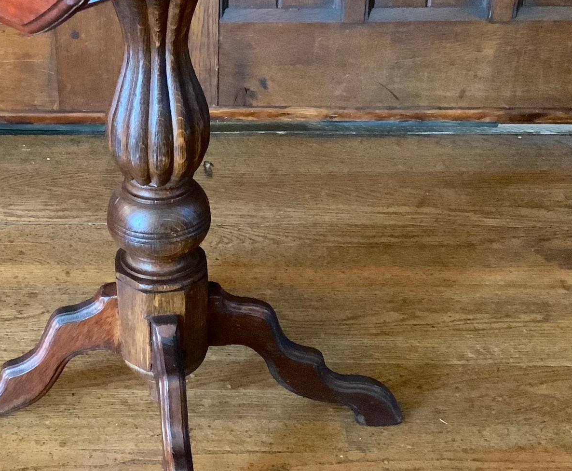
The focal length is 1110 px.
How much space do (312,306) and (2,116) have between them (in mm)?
801

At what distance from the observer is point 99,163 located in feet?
6.81

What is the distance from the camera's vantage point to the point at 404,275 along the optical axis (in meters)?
1.83

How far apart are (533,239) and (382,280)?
293mm

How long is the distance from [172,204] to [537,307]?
742 mm

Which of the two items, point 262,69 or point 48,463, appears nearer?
point 48,463

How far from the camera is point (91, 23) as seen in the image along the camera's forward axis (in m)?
2.07

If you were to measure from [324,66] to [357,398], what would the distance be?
85 cm

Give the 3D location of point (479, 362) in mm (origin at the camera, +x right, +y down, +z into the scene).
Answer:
(275, 180, 1653)

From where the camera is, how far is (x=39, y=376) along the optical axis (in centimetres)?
143

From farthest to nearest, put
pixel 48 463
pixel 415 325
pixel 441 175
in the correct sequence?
pixel 441 175 → pixel 415 325 → pixel 48 463

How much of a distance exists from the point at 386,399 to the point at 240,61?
2.83 feet

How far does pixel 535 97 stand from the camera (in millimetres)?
2230

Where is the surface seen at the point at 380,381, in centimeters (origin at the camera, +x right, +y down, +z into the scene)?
(13, 20, 160)

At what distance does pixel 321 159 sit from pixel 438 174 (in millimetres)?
218

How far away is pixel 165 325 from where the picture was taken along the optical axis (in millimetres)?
1317

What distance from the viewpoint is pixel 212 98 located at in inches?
85.5

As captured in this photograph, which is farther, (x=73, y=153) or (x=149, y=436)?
(x=73, y=153)

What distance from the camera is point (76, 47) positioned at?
2.09 m

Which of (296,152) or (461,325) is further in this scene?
(296,152)

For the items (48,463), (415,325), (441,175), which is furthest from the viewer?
(441,175)

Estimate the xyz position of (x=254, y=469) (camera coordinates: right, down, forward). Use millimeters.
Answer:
(-42, 298, 1443)

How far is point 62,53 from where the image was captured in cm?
210
